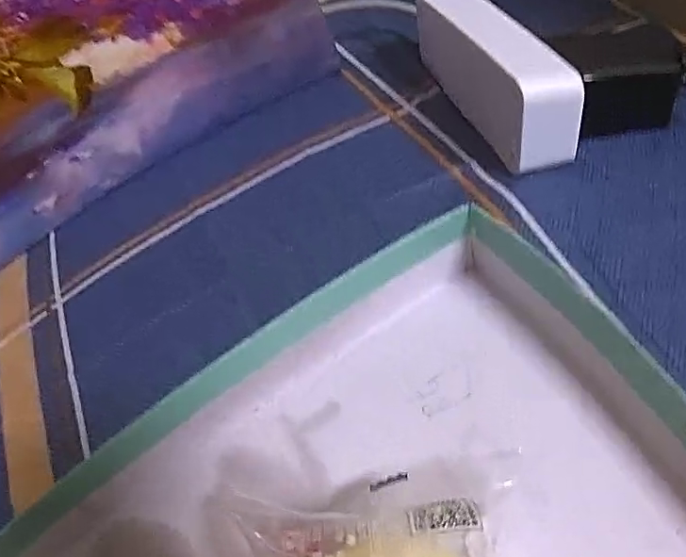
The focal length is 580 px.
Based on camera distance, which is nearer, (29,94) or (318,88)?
(29,94)

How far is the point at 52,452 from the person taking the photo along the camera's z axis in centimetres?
22.2

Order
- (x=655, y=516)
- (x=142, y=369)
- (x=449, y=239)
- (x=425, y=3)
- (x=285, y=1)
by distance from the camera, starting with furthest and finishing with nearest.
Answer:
(x=285, y=1) → (x=425, y=3) → (x=142, y=369) → (x=449, y=239) → (x=655, y=516)

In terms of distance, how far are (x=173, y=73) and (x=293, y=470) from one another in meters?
0.231

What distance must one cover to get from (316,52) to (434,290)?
7.28 inches

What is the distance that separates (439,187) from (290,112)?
0.367 ft

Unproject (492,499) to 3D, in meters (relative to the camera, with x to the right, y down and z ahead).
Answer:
(0.047, 0.067, 0.165)

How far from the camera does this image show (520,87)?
0.216 meters

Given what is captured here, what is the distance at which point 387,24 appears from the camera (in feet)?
1.196

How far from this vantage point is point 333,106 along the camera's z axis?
1.039 feet

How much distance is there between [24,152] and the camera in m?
0.291

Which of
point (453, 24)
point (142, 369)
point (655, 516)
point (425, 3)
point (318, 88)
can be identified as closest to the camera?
point (655, 516)

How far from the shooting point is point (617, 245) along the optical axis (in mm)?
216

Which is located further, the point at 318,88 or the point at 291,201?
the point at 318,88

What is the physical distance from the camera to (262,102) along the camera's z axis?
333mm

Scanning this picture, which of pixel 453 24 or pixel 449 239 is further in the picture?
pixel 453 24

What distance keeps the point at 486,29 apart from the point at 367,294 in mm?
145

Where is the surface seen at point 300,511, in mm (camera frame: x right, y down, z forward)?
(-14, 75, 177)

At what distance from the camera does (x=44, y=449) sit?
0.225 meters

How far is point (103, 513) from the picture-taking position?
19.0 cm

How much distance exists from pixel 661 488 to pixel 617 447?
0.020 metres

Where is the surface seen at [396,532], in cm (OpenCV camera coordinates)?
(1.3, 6.1, 12.9)

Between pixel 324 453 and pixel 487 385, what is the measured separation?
6.0 cm
